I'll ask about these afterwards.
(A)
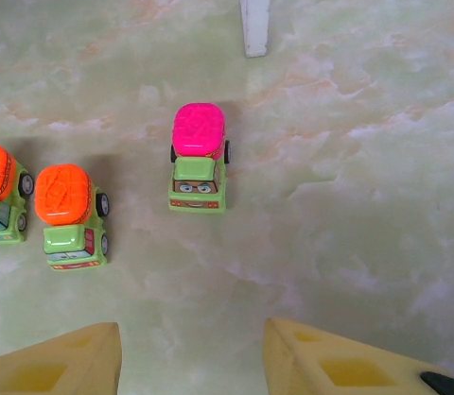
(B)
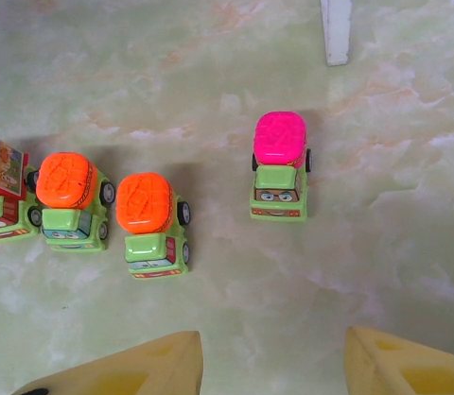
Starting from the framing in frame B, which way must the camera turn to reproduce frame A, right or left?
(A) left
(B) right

(B) right

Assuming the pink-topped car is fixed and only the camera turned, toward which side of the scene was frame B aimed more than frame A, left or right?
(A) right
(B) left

(B) left

